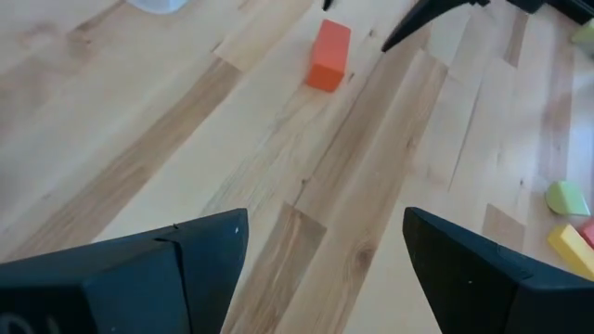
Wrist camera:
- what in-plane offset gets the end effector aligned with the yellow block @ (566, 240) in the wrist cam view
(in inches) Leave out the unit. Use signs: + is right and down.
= (9.7, 4.2)
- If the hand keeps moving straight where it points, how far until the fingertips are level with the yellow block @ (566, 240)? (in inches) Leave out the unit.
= 6.0
